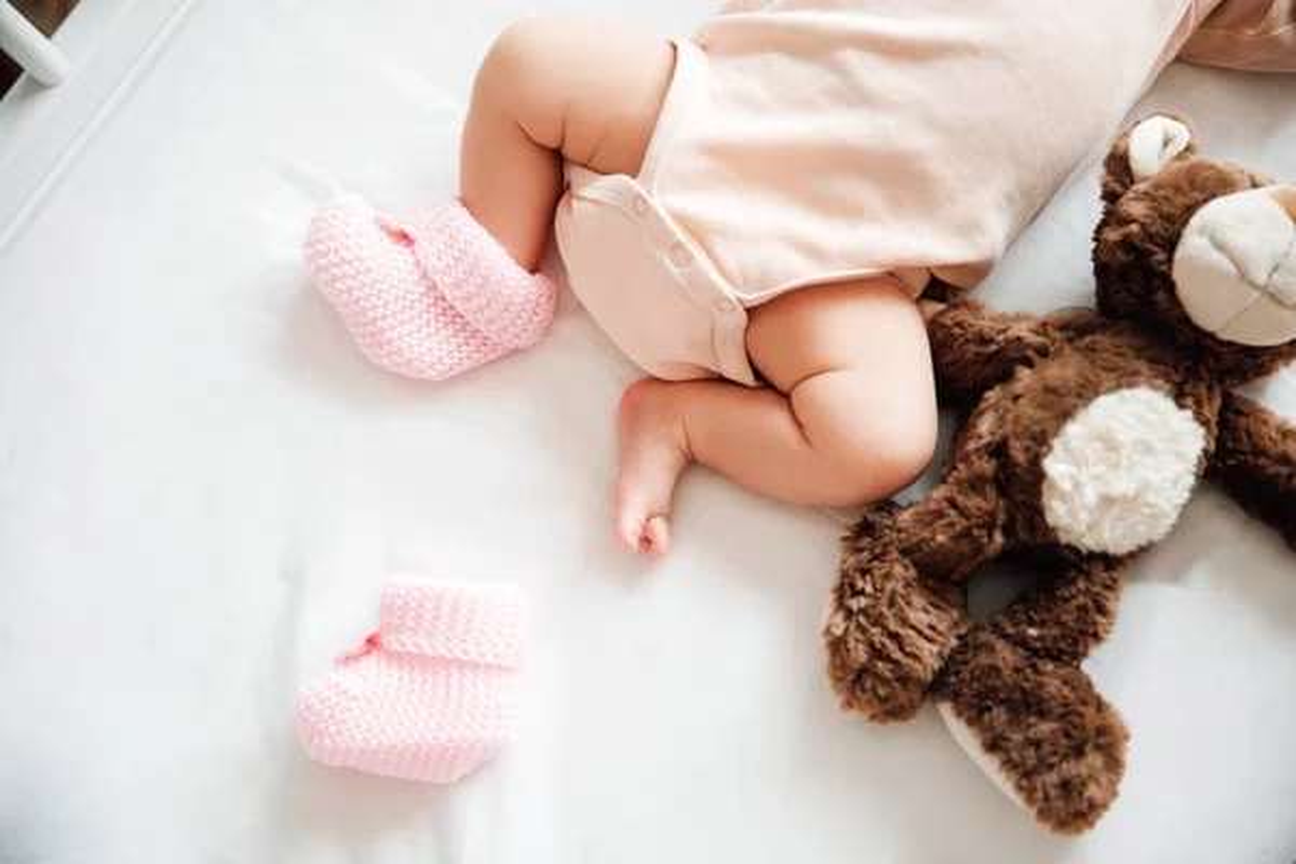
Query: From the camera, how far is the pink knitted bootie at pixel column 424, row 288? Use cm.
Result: 61.2cm
